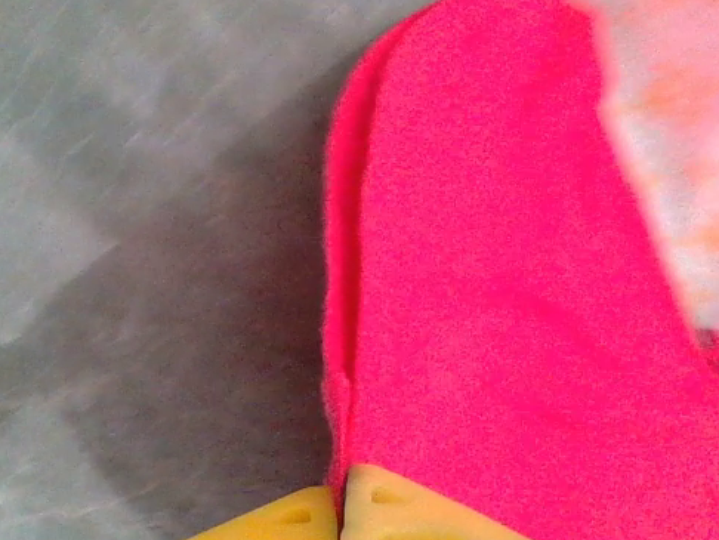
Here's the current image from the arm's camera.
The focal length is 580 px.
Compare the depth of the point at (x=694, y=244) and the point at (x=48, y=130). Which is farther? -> The point at (x=694, y=244)
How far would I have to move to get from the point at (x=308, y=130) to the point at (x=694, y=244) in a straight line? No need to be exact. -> Approx. 41 cm
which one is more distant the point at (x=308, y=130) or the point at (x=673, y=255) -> The point at (x=673, y=255)
